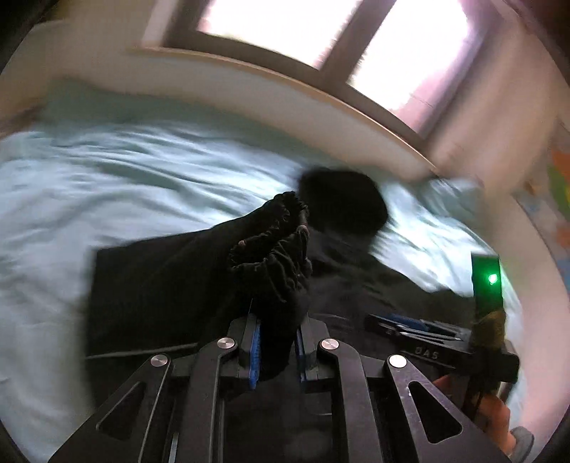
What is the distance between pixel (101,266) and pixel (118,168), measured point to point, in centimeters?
23.6
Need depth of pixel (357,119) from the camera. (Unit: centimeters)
64.6
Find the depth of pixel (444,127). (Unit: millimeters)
765
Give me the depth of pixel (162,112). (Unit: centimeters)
49.6
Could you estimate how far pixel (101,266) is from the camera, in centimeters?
23.6
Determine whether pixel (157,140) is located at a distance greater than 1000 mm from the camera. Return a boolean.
False
